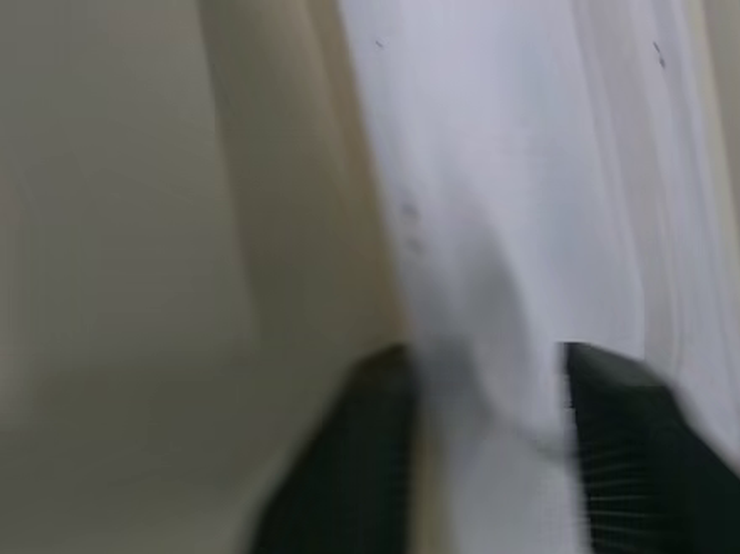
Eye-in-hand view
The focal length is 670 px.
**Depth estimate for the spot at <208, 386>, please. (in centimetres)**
9.3 centimetres.

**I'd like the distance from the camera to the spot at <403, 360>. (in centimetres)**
9.8 centimetres.

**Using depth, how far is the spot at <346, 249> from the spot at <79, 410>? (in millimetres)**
44 millimetres.

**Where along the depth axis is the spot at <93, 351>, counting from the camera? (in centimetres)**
8.7 centimetres.

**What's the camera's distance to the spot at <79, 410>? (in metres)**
0.086 metres.

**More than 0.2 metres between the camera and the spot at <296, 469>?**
No.

